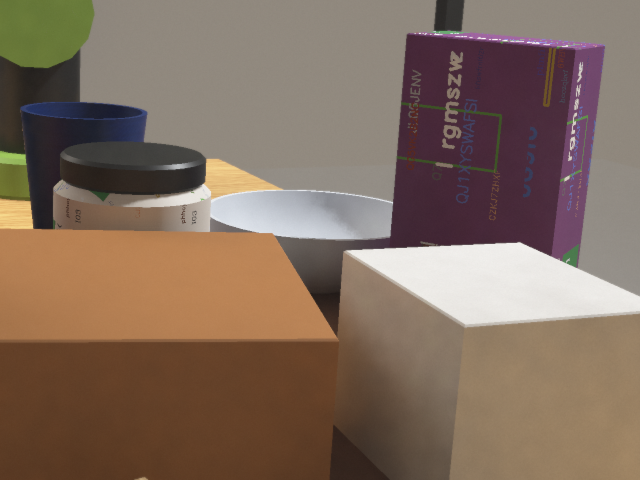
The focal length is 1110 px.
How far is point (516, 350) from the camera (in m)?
0.41
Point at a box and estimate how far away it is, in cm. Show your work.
Pixel: (495, 141)
Edges: (398, 136), (590, 156)
Apparent size = sqrt((590 - 398)**2 + (156 - 136)**2) = 193 px
Physical size ~ 11.0 cm
Depth = focal length * physical size / apparent size = 1110 * 11.0 / 193 = 63.3 cm
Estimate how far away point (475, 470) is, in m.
0.41
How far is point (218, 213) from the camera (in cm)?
75.3
